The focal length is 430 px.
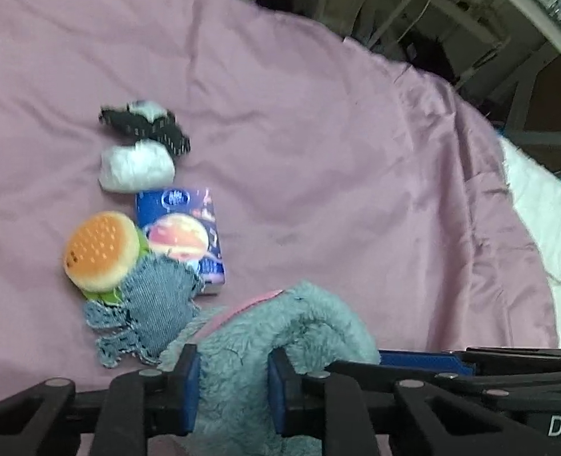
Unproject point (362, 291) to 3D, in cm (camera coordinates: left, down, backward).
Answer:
(-6.4, 4.8, -32.5)

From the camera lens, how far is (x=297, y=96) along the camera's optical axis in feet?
1.33

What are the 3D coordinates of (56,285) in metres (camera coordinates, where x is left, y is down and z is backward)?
(0.131, 0.033, -0.224)

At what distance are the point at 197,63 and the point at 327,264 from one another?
21.4cm

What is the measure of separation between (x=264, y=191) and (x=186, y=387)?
239 millimetres

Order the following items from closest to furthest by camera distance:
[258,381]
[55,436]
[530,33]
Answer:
1. [55,436]
2. [258,381]
3. [530,33]

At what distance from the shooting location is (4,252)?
215mm

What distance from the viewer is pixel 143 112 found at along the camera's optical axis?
11.15 inches

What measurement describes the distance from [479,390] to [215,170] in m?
0.25

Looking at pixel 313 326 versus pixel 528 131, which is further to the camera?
pixel 528 131

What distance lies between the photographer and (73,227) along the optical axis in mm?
246

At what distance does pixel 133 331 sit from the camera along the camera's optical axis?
0.694 feet

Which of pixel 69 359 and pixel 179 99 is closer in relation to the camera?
pixel 69 359

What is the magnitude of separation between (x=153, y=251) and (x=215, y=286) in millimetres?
42

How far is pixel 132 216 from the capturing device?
269 millimetres

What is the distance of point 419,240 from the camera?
398 mm

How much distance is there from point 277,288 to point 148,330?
103mm

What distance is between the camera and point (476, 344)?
37.5cm

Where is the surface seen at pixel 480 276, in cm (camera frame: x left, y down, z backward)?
(-21.9, 5.0, -42.5)

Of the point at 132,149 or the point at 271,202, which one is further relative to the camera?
the point at 271,202

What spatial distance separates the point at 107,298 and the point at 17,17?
10.99 inches

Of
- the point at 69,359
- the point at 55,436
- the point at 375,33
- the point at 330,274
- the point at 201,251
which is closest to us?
the point at 55,436

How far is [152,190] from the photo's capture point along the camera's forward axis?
0.27m
